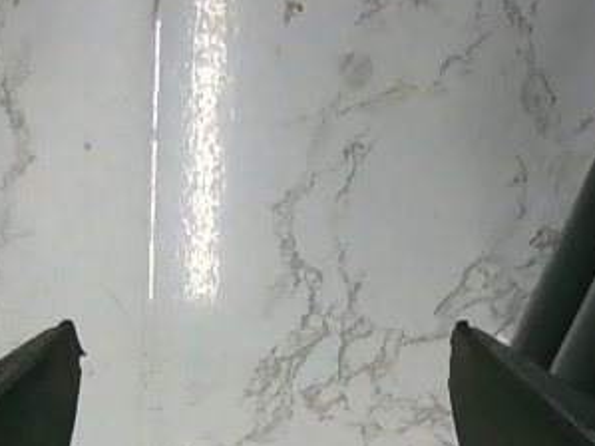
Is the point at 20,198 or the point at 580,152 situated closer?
the point at 580,152

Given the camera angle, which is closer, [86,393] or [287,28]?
[287,28]

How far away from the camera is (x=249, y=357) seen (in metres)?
0.341

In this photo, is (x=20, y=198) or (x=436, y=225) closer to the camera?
(x=436, y=225)

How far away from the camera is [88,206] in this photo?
0.333m

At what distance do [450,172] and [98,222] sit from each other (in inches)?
5.91

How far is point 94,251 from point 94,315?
0.104ft

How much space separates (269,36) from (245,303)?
11.2 cm

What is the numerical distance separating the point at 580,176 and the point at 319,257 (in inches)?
4.10

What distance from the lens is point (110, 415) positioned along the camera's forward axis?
36.8 centimetres

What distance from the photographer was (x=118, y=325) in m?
0.350

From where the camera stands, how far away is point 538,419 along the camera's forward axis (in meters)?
0.101

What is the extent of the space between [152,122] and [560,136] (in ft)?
0.514

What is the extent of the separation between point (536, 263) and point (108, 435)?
0.704 feet

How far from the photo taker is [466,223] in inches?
11.84

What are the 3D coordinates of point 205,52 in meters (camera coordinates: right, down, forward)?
(-0.035, -0.066, 0.301)

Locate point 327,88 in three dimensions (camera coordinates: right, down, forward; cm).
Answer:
(1.1, -5.0, 29.5)

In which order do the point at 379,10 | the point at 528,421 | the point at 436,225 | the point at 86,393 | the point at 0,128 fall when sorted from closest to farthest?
the point at 528,421 → the point at 379,10 → the point at 436,225 → the point at 0,128 → the point at 86,393

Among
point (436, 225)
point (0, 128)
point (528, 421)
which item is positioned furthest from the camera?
point (0, 128)

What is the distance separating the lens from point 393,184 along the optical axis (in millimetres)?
302

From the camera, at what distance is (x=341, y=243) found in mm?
314

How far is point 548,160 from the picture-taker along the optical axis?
0.287 metres

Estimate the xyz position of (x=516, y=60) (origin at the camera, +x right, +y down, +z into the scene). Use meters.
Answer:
(0.077, -0.057, 0.278)
